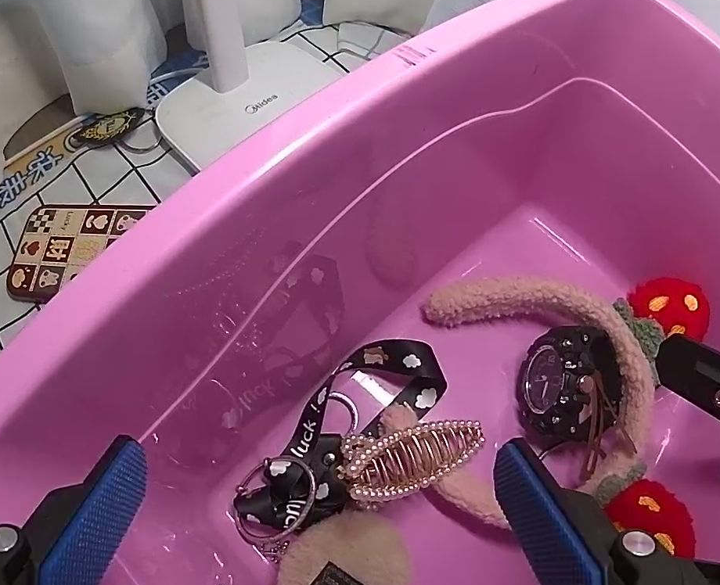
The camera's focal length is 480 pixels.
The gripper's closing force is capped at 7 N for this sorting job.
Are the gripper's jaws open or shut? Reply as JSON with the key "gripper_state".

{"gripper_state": "open"}

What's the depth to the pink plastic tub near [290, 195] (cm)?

12.4 centimetres or so.

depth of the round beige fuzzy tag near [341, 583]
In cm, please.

19.5 centimetres.

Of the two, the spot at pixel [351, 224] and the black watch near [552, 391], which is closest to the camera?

That's the spot at pixel [351, 224].

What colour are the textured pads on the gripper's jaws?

The textured pads on the jaws are blue.

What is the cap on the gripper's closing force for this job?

The closing force is capped at 7 N.

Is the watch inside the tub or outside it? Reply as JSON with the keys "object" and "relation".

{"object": "watch", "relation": "inside the tub"}

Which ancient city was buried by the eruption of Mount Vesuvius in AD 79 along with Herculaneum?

Pompeii

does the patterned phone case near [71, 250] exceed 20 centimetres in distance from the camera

Yes

